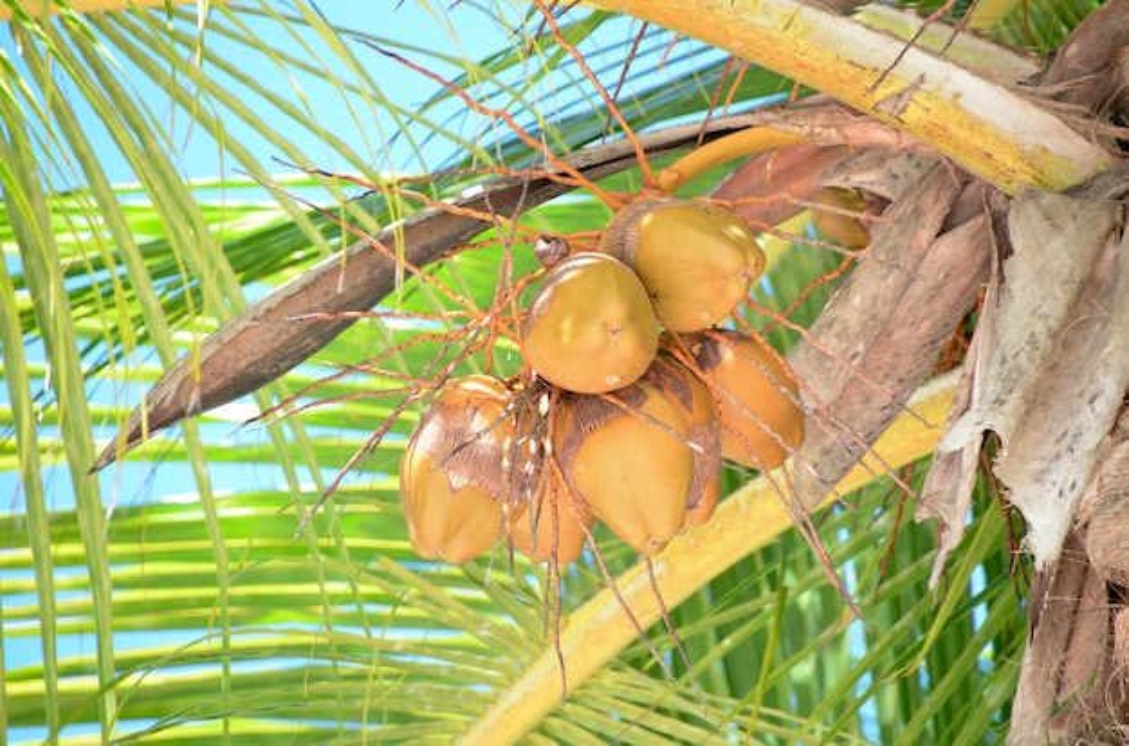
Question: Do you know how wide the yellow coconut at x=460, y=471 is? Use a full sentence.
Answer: The real-world width of the yellow coconut at x=460, y=471 is close to 0.14 m.

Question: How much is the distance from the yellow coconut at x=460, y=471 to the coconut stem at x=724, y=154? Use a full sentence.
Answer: The vector from the yellow coconut at x=460, y=471 to the coconut stem at x=724, y=154 has a length of 0.62 m.

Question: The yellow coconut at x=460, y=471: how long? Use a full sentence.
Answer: Lengthwise, the yellow coconut at x=460, y=471 comes in at around 0.22 m.

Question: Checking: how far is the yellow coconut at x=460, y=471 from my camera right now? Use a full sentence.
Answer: The yellow coconut at x=460, y=471 is at a depth of 2.56 m.

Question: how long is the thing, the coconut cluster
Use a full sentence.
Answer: End to end, the coconut cluster spans about 0.50 m.

